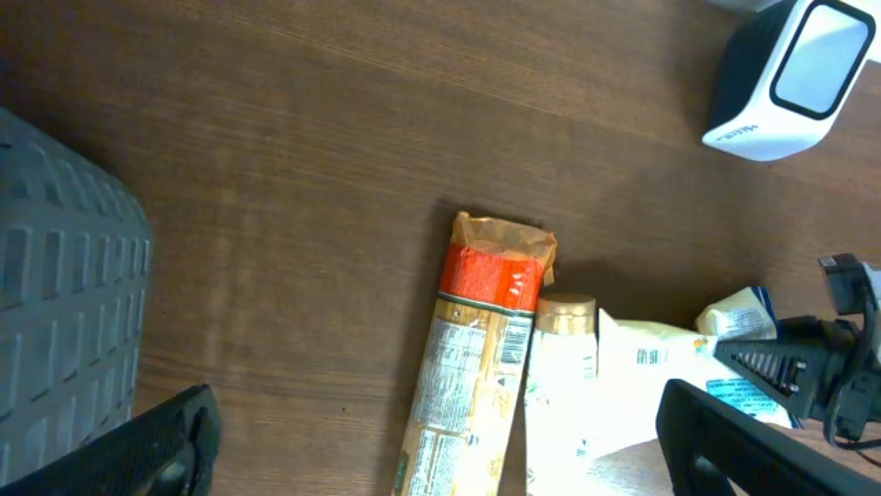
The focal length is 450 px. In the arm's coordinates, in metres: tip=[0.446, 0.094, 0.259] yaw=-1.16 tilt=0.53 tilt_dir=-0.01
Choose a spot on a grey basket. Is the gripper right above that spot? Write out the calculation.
Grey basket: pixel (75, 228)
Spot straight below the gripper: (362, 298)
Error right in the image ≈ -0.130 m
Error up in the image ≈ 0.045 m
Image right, in the arm's axes = (cos(yaw), sin(yaw)) = (cos(-1.16), sin(-1.16)) = (0.399, -0.917)
Image up, in the arm's axes = (-sin(yaw), cos(yaw)) = (0.917, 0.399)
Move = error right * image right + error up * image up = -0.130 * (0.399, -0.917) + 0.045 * (0.917, 0.399) = (-0.011, 0.137) m
Target = tip + move = (0.446, 0.094) + (-0.011, 0.137) = (0.435, 0.231) m
Length of the move = sqrt((-0.011)^2 + 0.137^2) = 0.137 m
Lined up (within 0.02 m)? 0.137 >= 0.02, so no
